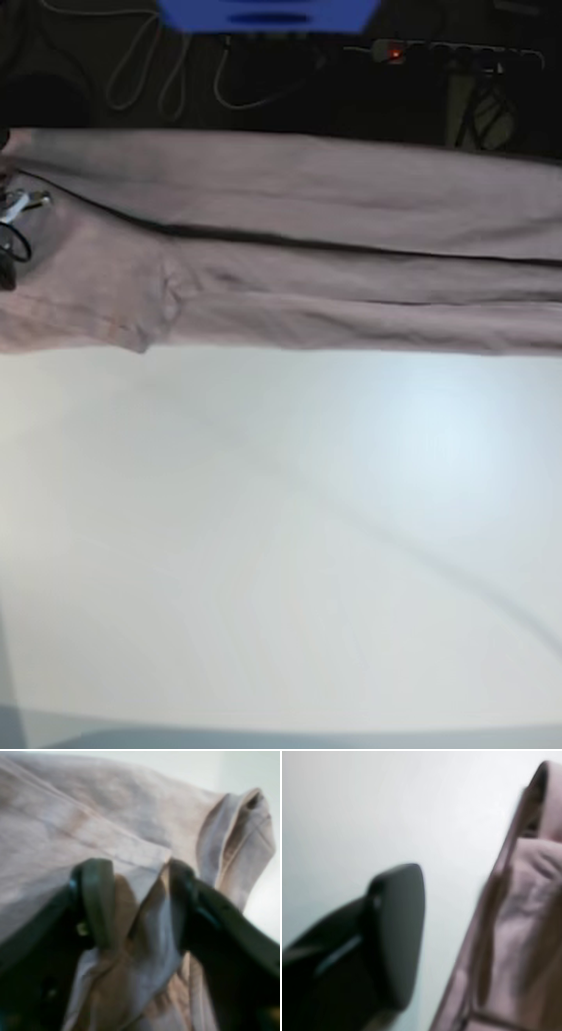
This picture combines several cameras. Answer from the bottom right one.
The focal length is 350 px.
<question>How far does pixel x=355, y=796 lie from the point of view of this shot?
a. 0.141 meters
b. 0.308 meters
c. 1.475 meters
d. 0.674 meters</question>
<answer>a</answer>
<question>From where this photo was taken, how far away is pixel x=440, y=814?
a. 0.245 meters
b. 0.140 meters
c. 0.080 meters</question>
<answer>b</answer>
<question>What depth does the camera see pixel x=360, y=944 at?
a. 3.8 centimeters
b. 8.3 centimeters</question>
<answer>b</answer>
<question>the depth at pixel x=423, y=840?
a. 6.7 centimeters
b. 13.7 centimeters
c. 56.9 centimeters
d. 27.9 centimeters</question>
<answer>b</answer>
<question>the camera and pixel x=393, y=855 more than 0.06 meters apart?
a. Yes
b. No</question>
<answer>a</answer>
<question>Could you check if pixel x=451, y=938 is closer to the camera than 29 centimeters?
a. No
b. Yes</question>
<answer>b</answer>
